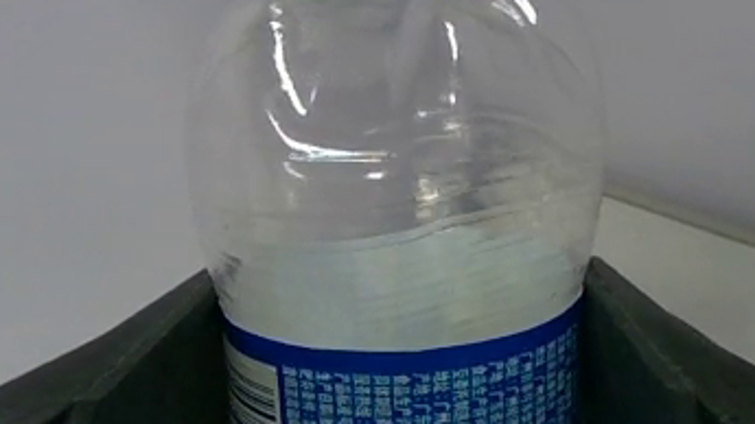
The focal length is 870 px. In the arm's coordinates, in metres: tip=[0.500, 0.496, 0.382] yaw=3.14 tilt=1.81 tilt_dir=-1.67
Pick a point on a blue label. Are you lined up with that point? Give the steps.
Blue label: at (401, 361)
Where the gripper would land if lowered vertically: (407, 279)
Error right in the image ≈ 0.007 m
Error up in the image ≈ -0.035 m
Image right, in the arm's axes = (cos(yaw), sin(yaw)) = (cos(3.14), sin(3.14)) = (-1.000, 0.002)
Image up, in the arm's axes = (-sin(yaw), cos(yaw)) = (-0.002, -1.000)
Move = error right × image right + error up × image up = 0.007 × (-1.000, 0.002) + (-0.035) × (-0.002, -1.000) = (-0.007, 0.035) m
New position = tip + move = (0.500, 0.496) + (-0.007, 0.035) = (0.493, 0.531) m
Length of the move = √((-0.007)² + 0.035²) = 0.036 m
Lined up (within 0.02 m)? 0.036 ≥ 0.02, so no
